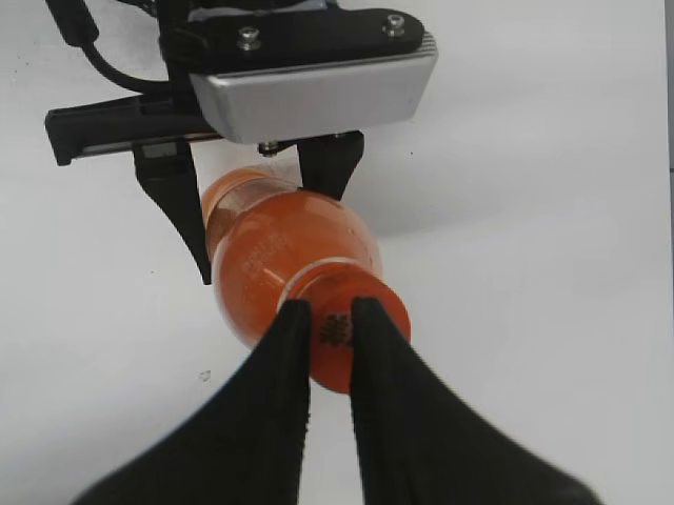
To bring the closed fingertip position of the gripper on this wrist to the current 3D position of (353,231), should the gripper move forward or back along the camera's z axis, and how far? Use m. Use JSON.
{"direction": "forward", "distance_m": 0.047}

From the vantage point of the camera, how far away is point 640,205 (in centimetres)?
43.5

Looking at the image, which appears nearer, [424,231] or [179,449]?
[179,449]

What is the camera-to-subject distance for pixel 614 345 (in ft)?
1.476

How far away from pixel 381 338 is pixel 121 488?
0.170 ft

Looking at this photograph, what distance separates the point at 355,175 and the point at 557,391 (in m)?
0.258

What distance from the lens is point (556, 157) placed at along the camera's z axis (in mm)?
408

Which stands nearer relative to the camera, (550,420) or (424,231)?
(424,231)

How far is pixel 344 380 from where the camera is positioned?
11.9 centimetres

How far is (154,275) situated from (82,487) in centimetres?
15.6

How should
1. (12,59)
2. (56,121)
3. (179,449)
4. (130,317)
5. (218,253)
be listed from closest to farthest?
1. (179,449)
2. (218,253)
3. (56,121)
4. (12,59)
5. (130,317)

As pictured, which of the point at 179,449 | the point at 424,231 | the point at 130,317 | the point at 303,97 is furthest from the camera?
the point at 424,231

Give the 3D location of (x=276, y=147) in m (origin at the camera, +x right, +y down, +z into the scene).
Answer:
(-0.026, -0.036, 0.216)

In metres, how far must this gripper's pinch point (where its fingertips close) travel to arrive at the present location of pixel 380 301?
0.015

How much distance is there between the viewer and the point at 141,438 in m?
0.361

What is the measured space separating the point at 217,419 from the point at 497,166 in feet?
1.180

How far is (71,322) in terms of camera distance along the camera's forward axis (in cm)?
33.8

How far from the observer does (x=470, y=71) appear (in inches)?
14.90

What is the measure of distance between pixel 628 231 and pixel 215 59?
40.7cm

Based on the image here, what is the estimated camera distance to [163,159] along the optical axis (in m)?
0.224

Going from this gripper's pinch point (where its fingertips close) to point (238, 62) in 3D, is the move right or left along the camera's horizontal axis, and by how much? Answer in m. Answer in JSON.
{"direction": "left", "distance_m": 0.026}

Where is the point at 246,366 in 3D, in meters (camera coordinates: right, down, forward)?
(-0.016, 0.023, 0.088)

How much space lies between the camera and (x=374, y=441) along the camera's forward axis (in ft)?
0.280

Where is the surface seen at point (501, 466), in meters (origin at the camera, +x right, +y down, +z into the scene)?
(0.019, 0.028, 0.061)

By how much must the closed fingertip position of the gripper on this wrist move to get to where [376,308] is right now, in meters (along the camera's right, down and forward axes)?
(0.009, -0.009, -0.011)
